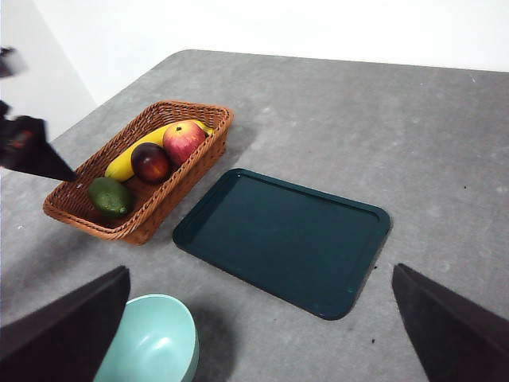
A case fits the wicker basket seen at x=67, y=204 snugly. Would there be room to spare if the avocado were put in it instead? Format: JSON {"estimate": "yes"}
If both sat the same distance from one lamp, which of the avocado or the wicker basket seen at x=67, y=204 would cast the smaller shadow? Format: JSON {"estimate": "the avocado"}
One statement says the avocado is right of the image centre; another says it is left. Which should be accepted, the second or the first? Format: JSON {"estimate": "the second"}
